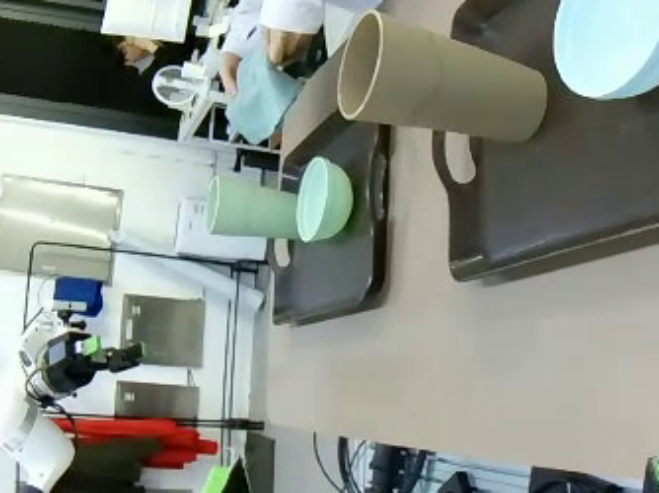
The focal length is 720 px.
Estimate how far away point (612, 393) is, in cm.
49.7
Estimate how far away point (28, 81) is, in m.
3.76
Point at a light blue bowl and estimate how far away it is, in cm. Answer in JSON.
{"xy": [622, 18], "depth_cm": 44.2}
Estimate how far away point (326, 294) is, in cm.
99.9
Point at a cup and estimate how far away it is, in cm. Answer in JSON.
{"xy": [409, 73], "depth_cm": 51.7}
